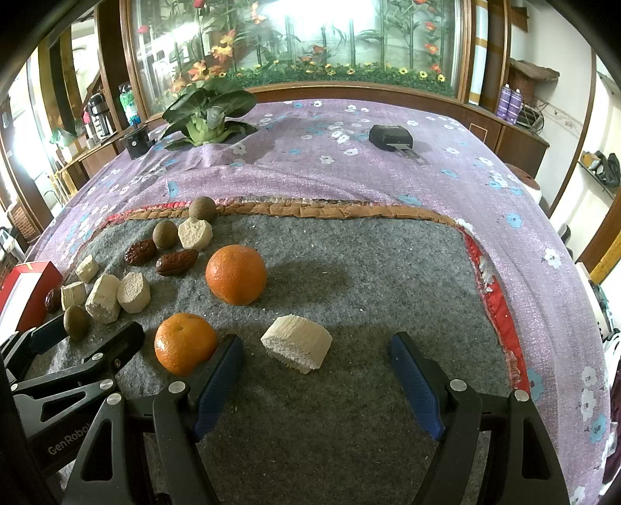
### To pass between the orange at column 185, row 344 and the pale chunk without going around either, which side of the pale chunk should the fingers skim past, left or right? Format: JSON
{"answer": "left"}

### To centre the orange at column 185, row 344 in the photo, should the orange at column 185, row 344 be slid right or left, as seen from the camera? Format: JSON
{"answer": "right"}

